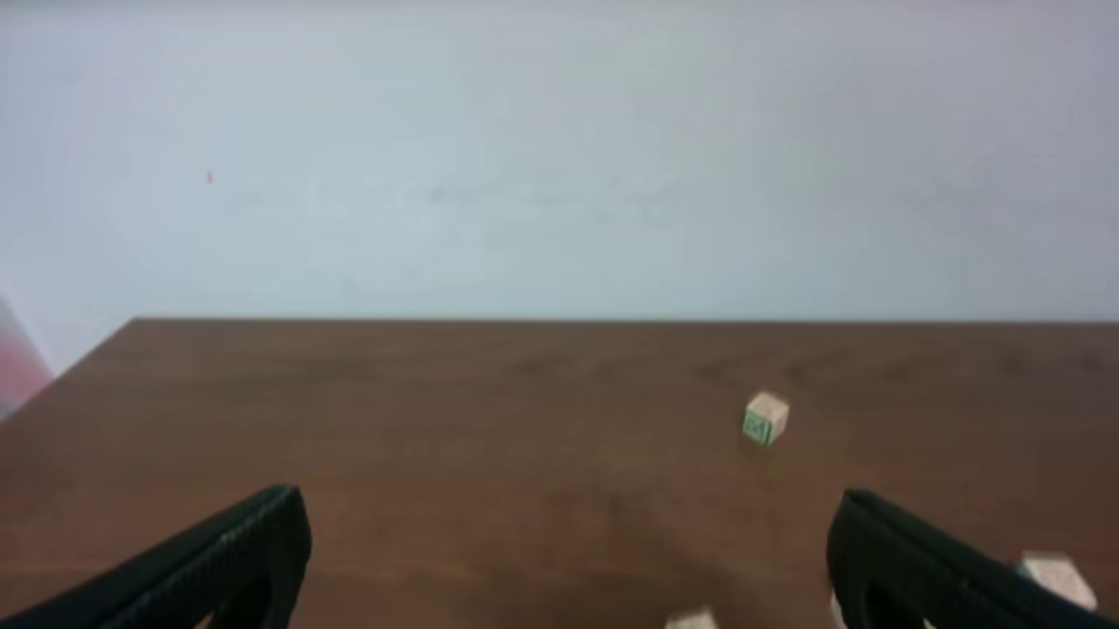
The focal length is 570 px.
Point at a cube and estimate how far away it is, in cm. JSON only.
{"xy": [766, 409], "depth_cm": 51.9}
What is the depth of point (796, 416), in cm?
55.4
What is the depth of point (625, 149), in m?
0.637
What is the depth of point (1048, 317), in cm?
70.9
